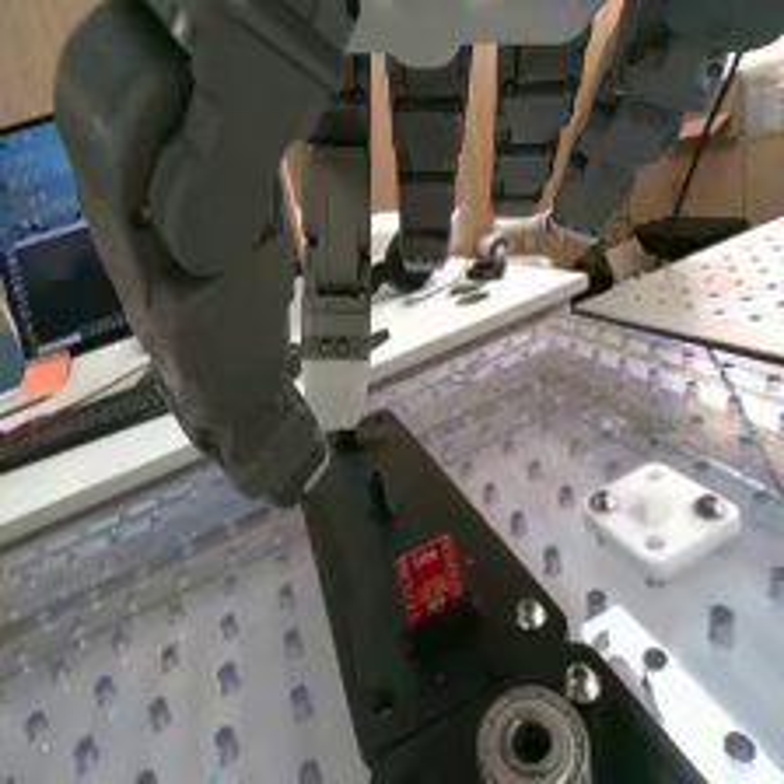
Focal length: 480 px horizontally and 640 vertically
The red board measures 2.1 centimeters across.
